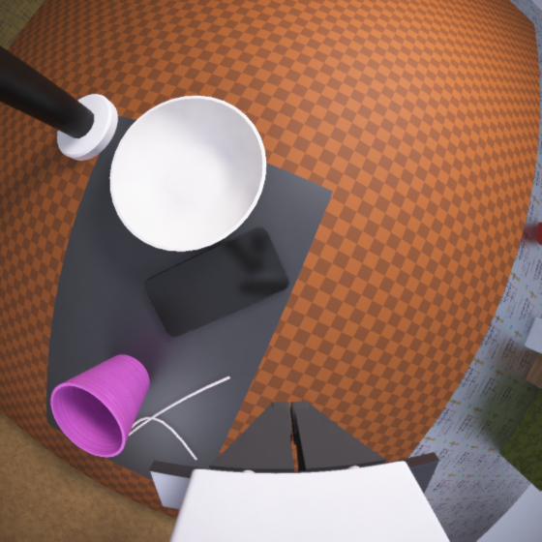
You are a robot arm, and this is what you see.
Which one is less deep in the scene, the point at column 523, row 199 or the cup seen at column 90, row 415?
The cup seen at column 90, row 415.
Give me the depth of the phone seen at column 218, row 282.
29.9 centimeters.
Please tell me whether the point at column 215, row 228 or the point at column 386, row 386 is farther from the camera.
The point at column 386, row 386.
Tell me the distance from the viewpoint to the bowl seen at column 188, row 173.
29.0 centimeters.
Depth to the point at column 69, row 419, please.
21.8 centimeters.
